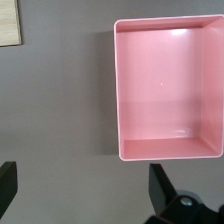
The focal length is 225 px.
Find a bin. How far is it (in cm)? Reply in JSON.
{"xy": [214, 85], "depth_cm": 53.3}
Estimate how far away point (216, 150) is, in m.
0.530
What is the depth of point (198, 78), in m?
0.589
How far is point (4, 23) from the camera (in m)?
0.577
